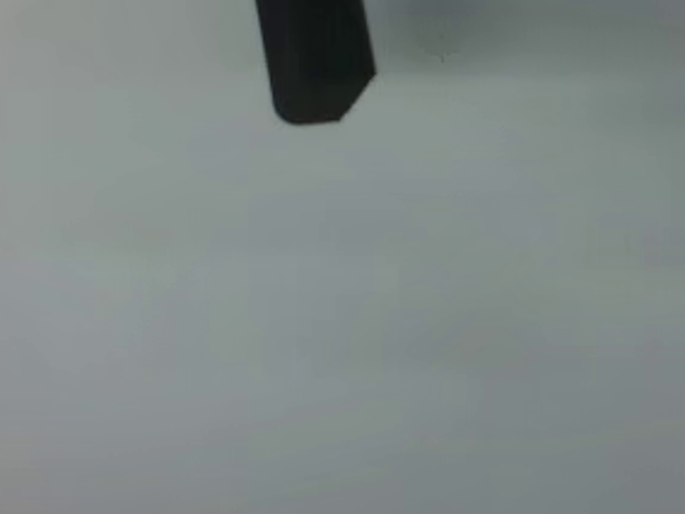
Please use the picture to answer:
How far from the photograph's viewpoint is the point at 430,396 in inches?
8.89

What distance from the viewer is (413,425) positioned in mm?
224

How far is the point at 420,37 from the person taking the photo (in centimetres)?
25.7

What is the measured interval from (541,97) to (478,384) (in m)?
0.05

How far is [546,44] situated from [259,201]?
0.191ft

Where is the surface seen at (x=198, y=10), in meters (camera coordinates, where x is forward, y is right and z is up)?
(0.263, -0.026, 0.044)

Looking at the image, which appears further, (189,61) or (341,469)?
(189,61)

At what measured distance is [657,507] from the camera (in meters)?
0.21

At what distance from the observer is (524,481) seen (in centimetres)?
21.8

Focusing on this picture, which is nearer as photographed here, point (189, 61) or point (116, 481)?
point (116, 481)

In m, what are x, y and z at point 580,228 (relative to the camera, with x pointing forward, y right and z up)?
(0.237, 0.039, 0.005)

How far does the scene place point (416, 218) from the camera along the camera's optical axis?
0.24m

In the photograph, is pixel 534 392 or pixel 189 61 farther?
pixel 189 61

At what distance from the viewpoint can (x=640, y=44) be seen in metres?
0.25

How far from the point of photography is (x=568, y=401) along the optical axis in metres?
0.22

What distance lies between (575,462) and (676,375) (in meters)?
0.02

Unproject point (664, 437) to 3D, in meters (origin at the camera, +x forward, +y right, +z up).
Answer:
(0.220, 0.049, -0.027)

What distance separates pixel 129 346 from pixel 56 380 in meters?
0.01

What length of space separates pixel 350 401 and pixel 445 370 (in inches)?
0.61

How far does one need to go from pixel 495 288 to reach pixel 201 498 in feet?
0.18

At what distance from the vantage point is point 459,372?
22.7 cm
